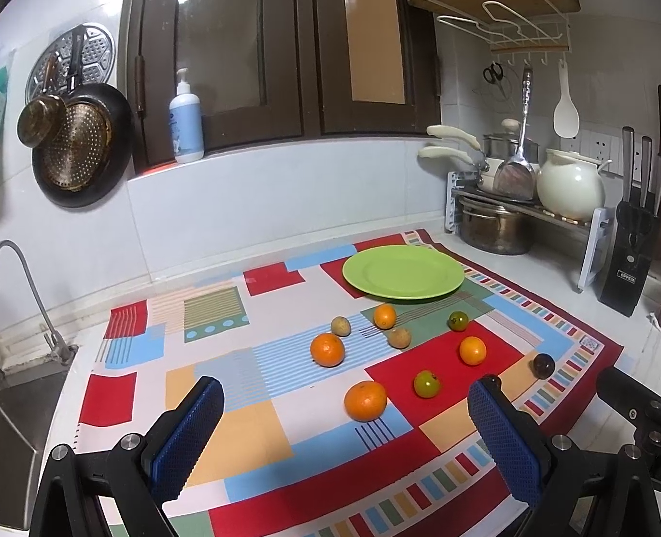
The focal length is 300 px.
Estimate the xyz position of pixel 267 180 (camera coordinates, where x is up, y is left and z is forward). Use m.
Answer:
(0.171, 0.122, 0.551)

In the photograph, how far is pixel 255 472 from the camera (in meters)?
0.21

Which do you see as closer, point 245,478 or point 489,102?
point 245,478

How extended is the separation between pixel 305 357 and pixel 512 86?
2.496 ft

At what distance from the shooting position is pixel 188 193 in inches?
19.47

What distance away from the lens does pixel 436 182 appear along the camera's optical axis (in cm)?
71.1

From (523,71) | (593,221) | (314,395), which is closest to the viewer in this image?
(314,395)

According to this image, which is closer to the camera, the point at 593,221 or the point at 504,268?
the point at 593,221

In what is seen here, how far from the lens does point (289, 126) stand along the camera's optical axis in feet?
1.93

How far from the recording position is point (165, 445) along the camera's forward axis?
0.205 ft

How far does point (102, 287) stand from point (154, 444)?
581 mm

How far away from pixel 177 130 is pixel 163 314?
0.34 m

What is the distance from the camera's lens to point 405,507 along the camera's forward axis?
172 mm

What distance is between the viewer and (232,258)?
0.57m

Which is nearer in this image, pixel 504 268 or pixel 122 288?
pixel 122 288

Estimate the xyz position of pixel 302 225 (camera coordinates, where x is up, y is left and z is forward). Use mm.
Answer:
(90, 58, 613)

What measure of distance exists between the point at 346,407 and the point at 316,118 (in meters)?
0.58

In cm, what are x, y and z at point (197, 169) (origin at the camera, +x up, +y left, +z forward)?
(18.5, 24.4, 48.6)

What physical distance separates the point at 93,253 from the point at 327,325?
0.47 m

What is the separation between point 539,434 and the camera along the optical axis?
0.06 m

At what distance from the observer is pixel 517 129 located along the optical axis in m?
0.54

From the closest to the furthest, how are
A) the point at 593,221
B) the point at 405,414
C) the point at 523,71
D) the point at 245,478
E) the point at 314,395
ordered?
the point at 245,478, the point at 405,414, the point at 314,395, the point at 593,221, the point at 523,71

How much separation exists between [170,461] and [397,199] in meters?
0.69
